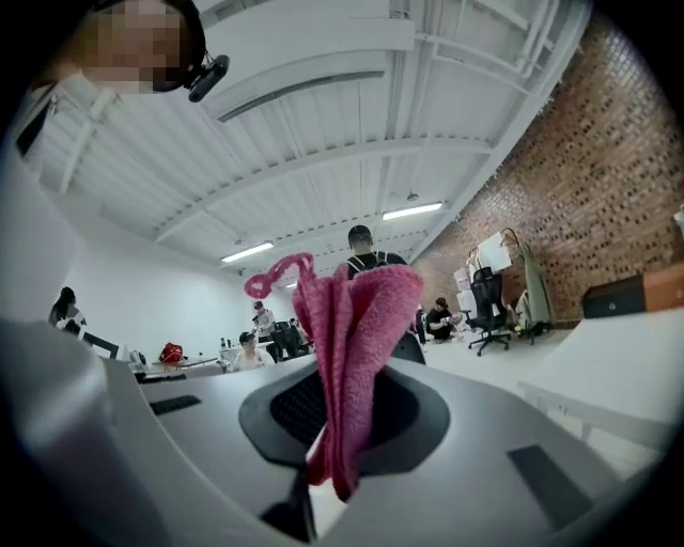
[request] From where this photo was taken, how far away is pixel x=472, y=232? Give it in cm. Just the number.
[reply] 261
[request] From where this photo was taken, how far away is pixel x=302, y=196? Give it in cm. Just the number.
[reply] 236
[request] From where this photo was taken, how far away is pixel x=478, y=286? Give it in cm. Just the number.
[reply] 174
[request] From where this photo was taken, how far away is pixel x=208, y=311? Give it in cm. Just the number.
[reply] 284
[request] From where this photo was taken, how far away is pixel x=455, y=288? Give it in cm. Just the number.
[reply] 355
[request] From where this photo was taken, how far away is pixel x=354, y=202? Give it in cm. Just the number.
[reply] 280
